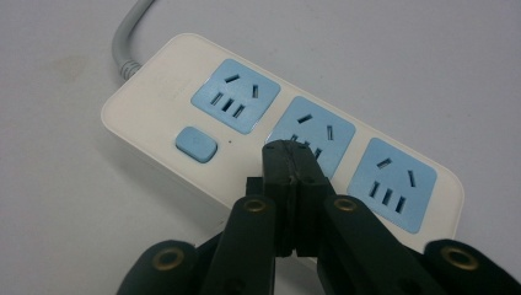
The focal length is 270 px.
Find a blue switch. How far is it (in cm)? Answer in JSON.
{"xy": [197, 145], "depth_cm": 12.0}
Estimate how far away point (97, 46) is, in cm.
17.7
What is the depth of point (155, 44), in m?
0.18
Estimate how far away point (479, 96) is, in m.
0.18
